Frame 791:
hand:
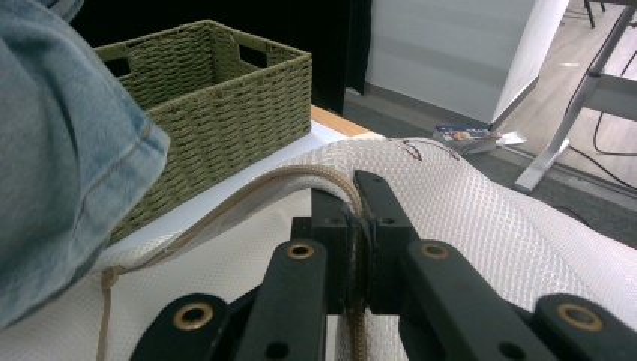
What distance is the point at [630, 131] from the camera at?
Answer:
1572 mm
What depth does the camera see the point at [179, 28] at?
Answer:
516 mm
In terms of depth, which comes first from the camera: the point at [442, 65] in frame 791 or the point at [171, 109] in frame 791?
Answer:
the point at [171, 109] in frame 791
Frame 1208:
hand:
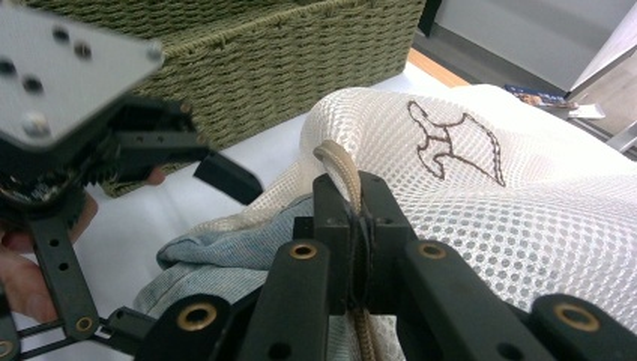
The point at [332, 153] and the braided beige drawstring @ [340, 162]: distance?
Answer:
7 mm
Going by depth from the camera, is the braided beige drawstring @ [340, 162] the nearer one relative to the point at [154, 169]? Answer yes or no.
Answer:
yes
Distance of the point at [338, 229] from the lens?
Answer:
80 mm
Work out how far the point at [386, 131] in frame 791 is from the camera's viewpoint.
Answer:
1642 mm
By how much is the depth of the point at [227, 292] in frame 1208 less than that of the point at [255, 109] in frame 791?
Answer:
247 mm
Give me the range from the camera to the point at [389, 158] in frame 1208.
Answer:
178 mm
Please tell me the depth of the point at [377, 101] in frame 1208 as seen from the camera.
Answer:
188 mm
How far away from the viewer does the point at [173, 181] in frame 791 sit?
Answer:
353 mm
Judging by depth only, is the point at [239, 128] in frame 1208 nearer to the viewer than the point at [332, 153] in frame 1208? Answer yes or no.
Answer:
no
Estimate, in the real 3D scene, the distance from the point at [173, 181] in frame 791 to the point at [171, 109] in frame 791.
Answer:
81 mm
